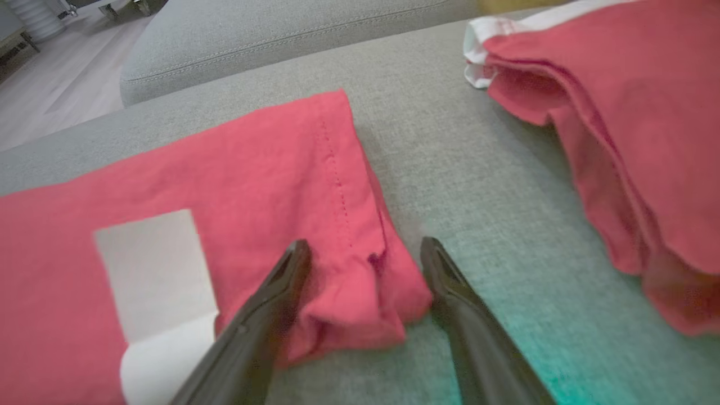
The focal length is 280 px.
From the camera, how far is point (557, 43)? The range from the camera to point (557, 43) is 0.102 meters.
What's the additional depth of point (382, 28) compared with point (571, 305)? From the camera, point (382, 28) is more distant than point (571, 305) by 0.275 meters.
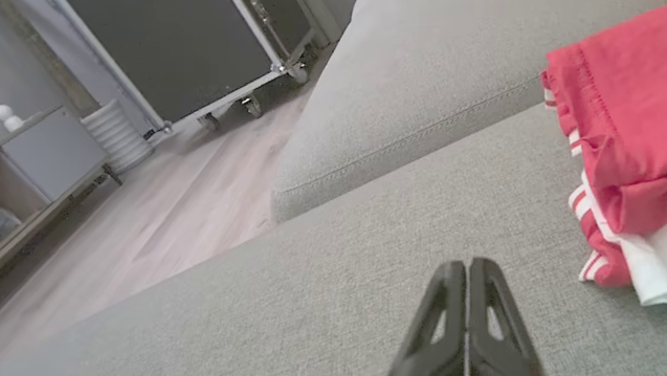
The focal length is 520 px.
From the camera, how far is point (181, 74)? The range from the camera to point (181, 74) is 2.772 meters.
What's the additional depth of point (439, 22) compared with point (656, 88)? From the camera, point (439, 22) is more distant than point (656, 88) by 0.603 meters.
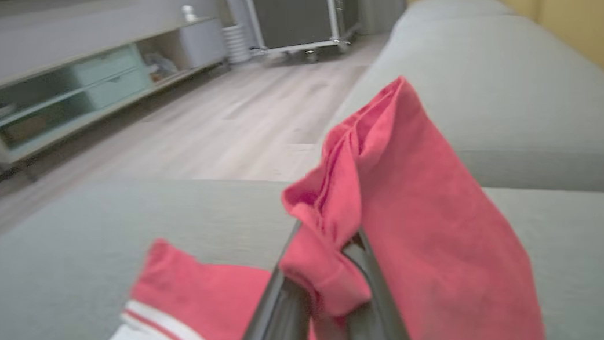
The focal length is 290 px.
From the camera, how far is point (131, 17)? The range from the camera to point (131, 17) is 2.395 meters.
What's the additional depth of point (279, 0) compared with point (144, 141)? From the camera, point (279, 0) is more distant than point (144, 141) by 0.598 meters.
